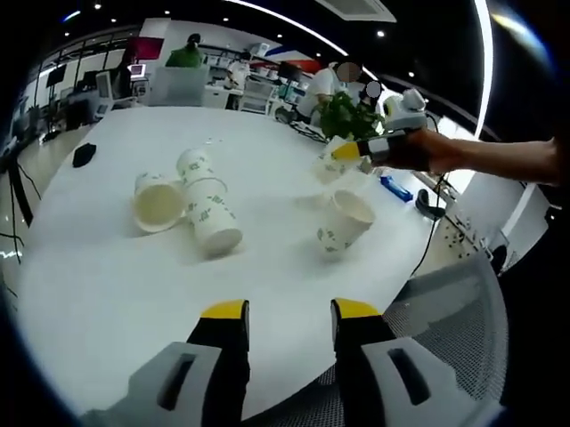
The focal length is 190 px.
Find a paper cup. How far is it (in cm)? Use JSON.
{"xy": [335, 229], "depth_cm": 25.6}
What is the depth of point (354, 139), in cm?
78.5
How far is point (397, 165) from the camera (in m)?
0.305
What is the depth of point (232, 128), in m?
0.678
